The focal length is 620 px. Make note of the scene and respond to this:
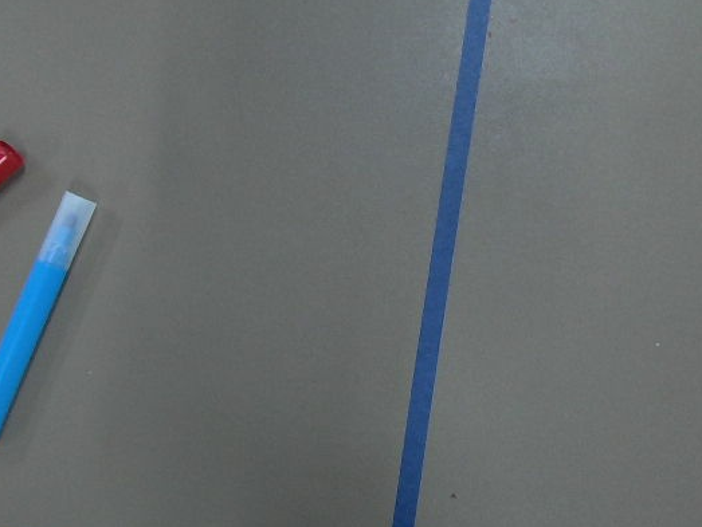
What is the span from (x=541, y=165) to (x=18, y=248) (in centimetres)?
25.4

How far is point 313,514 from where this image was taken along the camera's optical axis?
28.5 centimetres

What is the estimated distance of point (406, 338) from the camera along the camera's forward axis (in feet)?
0.945

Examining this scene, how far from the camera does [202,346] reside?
0.958 ft

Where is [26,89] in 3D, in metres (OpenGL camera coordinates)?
(-0.161, 0.087, -0.304)

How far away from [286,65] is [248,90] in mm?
22

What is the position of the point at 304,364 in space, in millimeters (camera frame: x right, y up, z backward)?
(-22, -47, -289)

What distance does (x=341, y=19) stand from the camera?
0.298 m

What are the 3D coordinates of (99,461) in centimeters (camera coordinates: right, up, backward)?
(-12.1, -9.6, -29.1)

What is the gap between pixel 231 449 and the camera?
0.289 m

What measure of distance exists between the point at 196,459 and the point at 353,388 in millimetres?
82

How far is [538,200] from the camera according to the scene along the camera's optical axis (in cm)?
28.9

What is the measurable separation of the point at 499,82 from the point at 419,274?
0.317 feet

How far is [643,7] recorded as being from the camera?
0.292m

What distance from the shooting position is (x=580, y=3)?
0.962 ft

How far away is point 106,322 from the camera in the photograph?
29.5cm

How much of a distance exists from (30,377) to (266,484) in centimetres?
12.6

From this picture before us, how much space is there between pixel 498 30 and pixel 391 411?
0.605 feet
